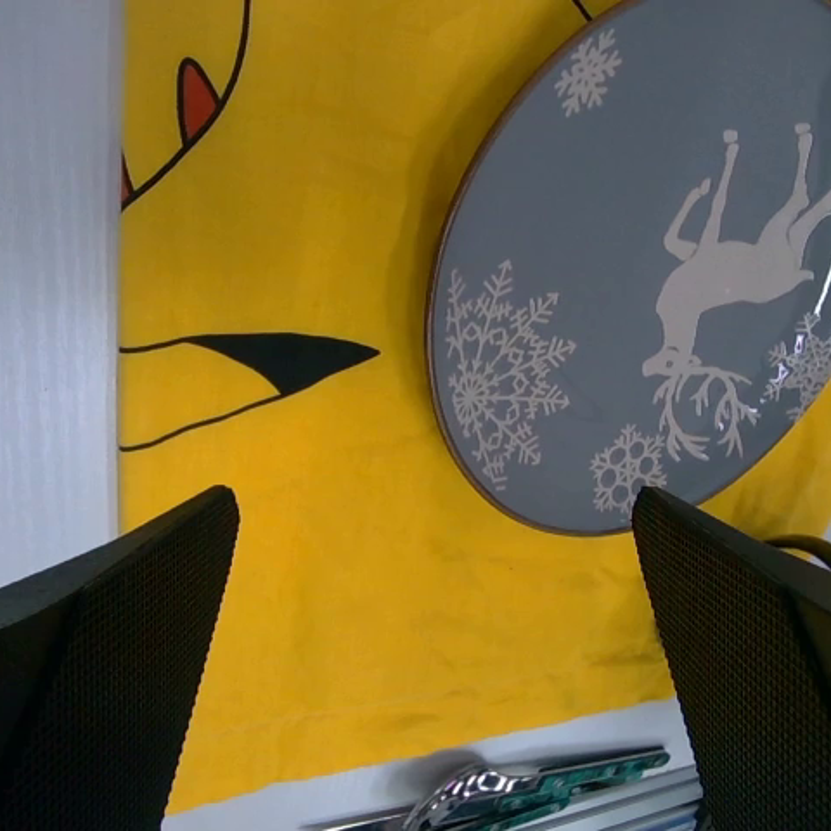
**Question:** Someone wants to drag the plate located at (667,229) to the yellow cloth located at (399,622). Do they drag it right or left in the picture?
**Answer:** left

**Question:** Would the gripper's fingertips be past the plate located at (667,229) after a 90 mm push forward?
**Answer:** no

**Question:** If the robot picked up the plate located at (667,229), which way would it have to carry it in the image to reach the yellow cloth located at (399,622), down or up?
**Answer:** down

